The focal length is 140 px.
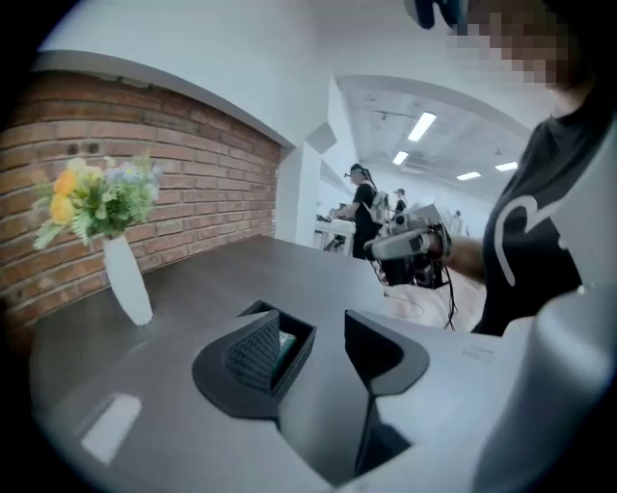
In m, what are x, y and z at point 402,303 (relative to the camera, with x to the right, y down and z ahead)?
(1.186, 0.767, 1.606)

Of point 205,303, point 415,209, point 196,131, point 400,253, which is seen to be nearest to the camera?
point 400,253

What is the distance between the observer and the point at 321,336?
317 mm

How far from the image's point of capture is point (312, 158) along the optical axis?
1.136m

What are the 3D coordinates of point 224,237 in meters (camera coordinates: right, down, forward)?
(-0.476, -0.038, 0.739)

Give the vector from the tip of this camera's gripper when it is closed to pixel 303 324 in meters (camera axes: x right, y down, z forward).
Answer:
(-0.020, 0.093, 0.133)

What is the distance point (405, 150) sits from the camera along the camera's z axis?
11.357 feet

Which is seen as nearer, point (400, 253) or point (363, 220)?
point (400, 253)

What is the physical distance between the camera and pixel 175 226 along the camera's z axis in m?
0.479

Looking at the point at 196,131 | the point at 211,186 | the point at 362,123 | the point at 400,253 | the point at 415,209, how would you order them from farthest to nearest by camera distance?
the point at 362,123 → the point at 211,186 → the point at 196,131 → the point at 415,209 → the point at 400,253

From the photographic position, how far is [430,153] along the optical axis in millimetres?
3099

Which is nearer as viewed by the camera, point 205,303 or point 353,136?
point 205,303

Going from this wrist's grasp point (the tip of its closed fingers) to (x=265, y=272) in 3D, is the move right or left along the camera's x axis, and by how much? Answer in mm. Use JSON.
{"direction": "left", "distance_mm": 187}

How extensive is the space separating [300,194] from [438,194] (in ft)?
17.644

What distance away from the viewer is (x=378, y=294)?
1.658 ft

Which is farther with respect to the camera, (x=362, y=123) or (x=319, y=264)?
(x=362, y=123)

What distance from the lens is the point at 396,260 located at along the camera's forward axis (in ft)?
0.755

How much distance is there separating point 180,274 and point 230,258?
0.748 ft

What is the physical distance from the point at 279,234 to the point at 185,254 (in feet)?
2.417

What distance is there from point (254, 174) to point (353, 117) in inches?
125.03

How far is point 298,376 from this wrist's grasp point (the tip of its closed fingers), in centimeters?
22.6

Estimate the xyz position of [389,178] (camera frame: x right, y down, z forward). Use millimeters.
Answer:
(2735, -2253, 4367)

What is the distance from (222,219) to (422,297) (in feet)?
8.316

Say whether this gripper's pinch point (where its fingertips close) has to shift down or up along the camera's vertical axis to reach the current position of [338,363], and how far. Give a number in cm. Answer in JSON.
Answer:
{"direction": "down", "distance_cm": 19.8}

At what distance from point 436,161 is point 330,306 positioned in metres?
5.708

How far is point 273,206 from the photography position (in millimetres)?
1115

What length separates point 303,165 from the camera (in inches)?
40.09
